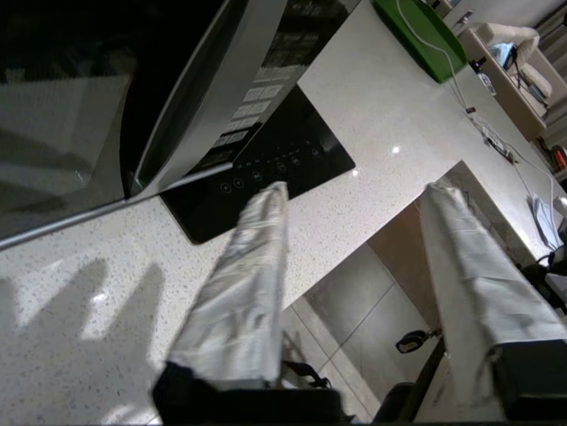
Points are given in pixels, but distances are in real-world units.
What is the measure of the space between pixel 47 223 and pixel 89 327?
0.086 metres

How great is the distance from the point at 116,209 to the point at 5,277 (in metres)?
0.094

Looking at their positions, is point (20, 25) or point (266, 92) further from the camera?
point (266, 92)

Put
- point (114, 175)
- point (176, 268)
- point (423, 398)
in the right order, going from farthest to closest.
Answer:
1. point (423, 398)
2. point (176, 268)
3. point (114, 175)

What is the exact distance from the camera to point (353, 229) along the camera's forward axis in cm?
53.1

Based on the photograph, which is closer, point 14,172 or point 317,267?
point 14,172

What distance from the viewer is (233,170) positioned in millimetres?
459

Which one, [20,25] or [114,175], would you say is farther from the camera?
[114,175]

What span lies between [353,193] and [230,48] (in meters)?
0.397

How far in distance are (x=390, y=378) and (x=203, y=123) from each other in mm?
1420

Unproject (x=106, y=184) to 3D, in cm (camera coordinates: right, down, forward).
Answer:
(-12.3, -2.0, 28.6)

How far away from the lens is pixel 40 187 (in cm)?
24.5

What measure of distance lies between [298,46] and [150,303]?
241mm

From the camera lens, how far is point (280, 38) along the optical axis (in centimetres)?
25.4

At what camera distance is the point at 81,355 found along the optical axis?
302 mm

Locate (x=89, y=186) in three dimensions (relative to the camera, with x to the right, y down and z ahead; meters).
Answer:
(-0.129, -0.018, 0.276)

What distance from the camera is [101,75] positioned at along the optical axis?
7.57 inches

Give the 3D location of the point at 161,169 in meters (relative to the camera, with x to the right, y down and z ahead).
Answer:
(-0.083, -0.030, 0.280)

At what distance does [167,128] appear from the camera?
0.249 meters

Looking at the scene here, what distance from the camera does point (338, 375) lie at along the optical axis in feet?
4.298

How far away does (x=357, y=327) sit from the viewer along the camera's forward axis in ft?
4.759

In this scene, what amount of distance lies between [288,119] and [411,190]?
0.254m

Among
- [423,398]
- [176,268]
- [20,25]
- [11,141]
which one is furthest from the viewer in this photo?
[423,398]
